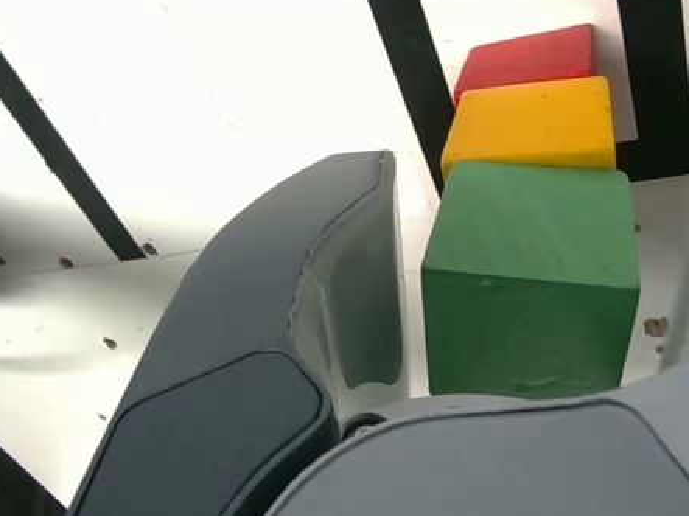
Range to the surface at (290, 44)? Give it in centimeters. 23cm.
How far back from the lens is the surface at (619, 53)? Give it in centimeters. 19cm.
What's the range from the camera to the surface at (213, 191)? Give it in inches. 11in.
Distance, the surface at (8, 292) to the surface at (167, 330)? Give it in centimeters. 37cm.
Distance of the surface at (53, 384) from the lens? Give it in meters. 0.46m.
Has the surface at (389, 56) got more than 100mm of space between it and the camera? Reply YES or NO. YES.
